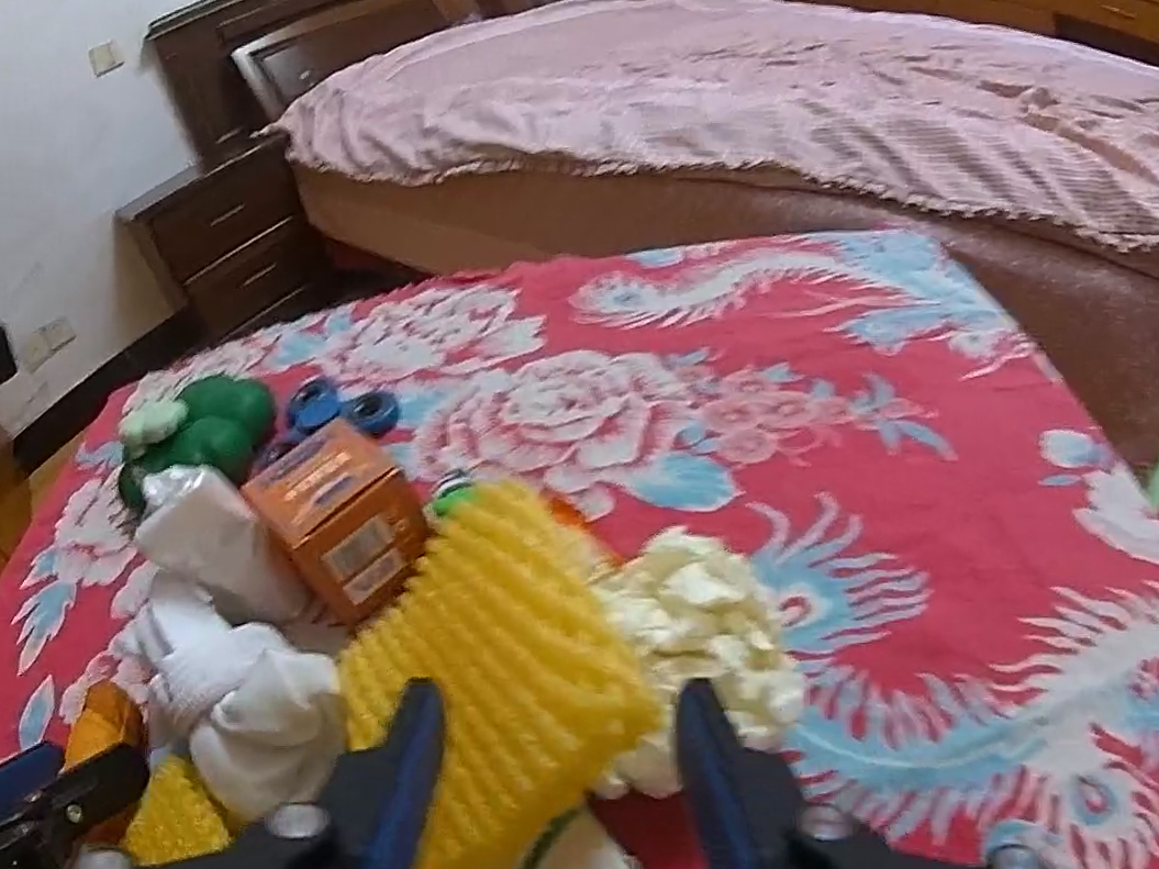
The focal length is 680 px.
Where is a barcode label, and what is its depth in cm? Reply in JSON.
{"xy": [367, 543], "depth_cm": 20.9}
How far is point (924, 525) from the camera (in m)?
0.202
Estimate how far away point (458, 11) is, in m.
1.737
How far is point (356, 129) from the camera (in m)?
1.275
